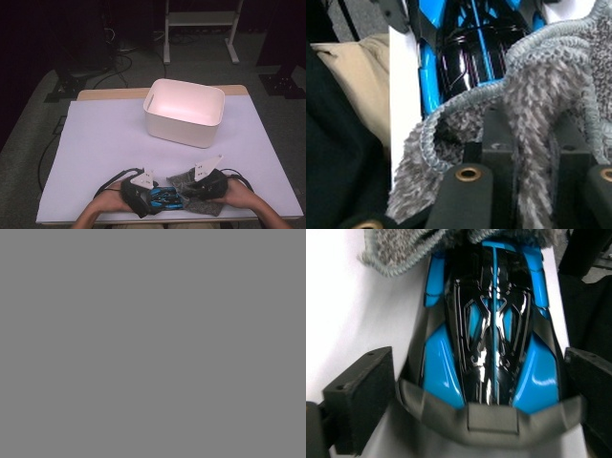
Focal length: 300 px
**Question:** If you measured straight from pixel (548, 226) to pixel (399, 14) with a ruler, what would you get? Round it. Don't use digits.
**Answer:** five inches

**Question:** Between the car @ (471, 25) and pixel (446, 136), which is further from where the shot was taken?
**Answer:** the car @ (471, 25)

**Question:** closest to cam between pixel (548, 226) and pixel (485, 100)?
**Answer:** pixel (548, 226)

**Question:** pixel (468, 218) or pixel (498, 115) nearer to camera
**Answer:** pixel (468, 218)

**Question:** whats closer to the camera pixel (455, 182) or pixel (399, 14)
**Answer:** pixel (455, 182)

